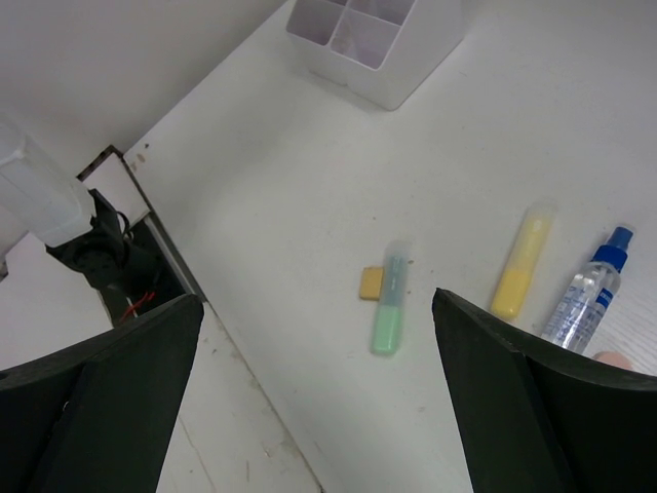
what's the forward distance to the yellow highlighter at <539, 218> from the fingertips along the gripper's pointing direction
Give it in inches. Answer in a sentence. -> To be level with the yellow highlighter at <539, 218>, the gripper must still advance 7.3 inches.
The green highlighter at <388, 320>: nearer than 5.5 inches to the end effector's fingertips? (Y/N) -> N
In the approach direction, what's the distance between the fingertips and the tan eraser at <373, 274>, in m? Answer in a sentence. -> Projected onto the approach axis, the distance from the fingertips to the tan eraser at <373, 274> comes to 0.170 meters.
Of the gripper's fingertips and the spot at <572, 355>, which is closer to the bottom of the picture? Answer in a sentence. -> The spot at <572, 355> is nearer the bottom of the picture than the gripper's fingertips.
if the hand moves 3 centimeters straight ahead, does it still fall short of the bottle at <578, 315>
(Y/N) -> Y
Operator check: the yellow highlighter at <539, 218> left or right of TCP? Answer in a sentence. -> Measured against the claw, the yellow highlighter at <539, 218> lies right.
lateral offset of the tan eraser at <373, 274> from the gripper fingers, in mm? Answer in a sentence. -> The horizontal offset in the image from the tool tip to the tan eraser at <373, 274> is 50 millimeters right.
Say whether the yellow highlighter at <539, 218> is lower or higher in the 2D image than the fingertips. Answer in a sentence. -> In the 2D image, the yellow highlighter at <539, 218> appears higher than the fingertips.
